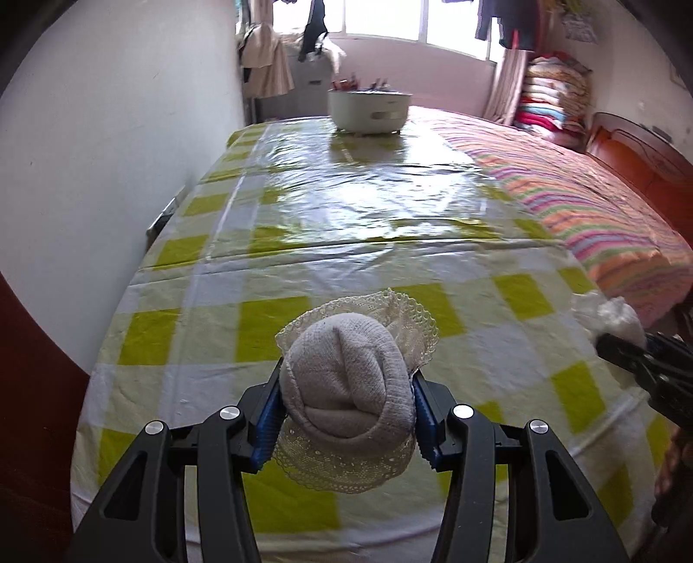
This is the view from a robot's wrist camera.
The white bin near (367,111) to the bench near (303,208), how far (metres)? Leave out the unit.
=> 0.40
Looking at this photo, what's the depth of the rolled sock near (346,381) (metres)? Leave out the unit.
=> 0.09
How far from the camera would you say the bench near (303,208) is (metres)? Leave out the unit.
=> 0.31
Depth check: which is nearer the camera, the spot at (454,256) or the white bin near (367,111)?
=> spot at (454,256)
